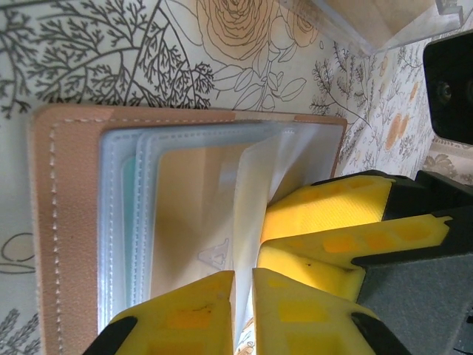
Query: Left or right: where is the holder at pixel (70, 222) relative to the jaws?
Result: left
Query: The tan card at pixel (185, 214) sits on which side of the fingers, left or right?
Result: left
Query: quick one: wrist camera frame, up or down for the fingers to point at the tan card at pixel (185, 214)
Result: up
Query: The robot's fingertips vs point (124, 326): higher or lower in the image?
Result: higher
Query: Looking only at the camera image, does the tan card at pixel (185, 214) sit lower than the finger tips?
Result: no
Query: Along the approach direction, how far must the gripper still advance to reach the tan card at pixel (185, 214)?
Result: ~0.015 metres
